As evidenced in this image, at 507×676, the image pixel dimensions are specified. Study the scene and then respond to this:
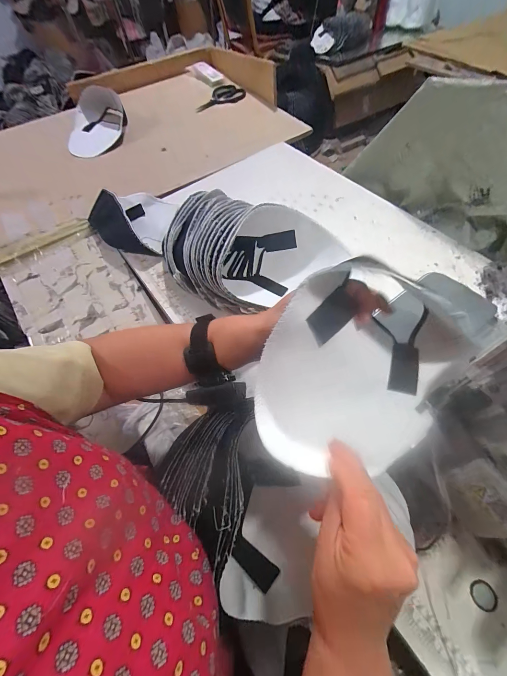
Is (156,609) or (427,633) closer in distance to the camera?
(156,609)

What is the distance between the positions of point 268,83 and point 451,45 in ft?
3.079

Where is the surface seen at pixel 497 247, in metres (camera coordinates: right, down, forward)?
(0.468, -0.173, 0.538)

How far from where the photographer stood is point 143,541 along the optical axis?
22.9cm

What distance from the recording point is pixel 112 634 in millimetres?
175

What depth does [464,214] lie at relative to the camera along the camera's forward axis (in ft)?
1.747

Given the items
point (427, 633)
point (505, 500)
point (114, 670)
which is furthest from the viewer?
point (427, 633)

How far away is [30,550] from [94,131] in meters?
0.963

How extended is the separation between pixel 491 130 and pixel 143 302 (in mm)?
685

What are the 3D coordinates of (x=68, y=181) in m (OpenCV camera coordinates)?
(-0.572, -0.482, 0.865)

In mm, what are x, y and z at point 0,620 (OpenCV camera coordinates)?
(-134, 150, 149)

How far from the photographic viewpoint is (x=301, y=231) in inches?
19.31

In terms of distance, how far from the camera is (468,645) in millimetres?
279

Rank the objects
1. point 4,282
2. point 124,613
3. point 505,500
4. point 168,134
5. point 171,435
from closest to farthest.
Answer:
point 124,613
point 505,500
point 171,435
point 4,282
point 168,134

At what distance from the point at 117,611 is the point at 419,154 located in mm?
776

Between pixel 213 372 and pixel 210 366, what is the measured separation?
10 mm

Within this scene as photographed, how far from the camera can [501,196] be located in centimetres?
47.4

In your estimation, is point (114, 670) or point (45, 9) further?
point (45, 9)

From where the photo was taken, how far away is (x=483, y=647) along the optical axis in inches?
10.90

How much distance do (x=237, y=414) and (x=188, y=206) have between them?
15.46 inches

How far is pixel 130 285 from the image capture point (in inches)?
22.30

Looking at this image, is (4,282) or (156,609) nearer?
(156,609)

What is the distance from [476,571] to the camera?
305 mm
